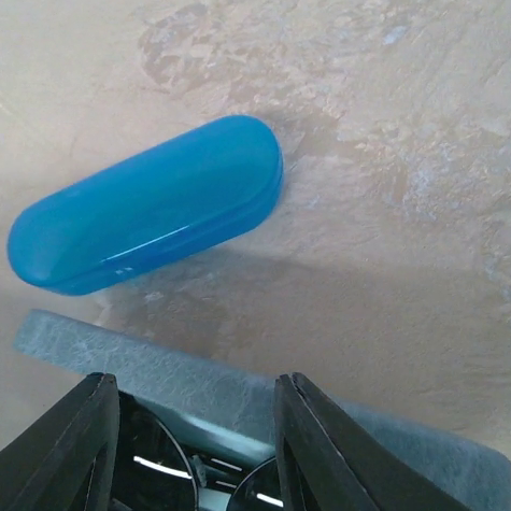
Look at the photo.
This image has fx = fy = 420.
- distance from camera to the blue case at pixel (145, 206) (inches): 8
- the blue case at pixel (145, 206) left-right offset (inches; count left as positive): 1
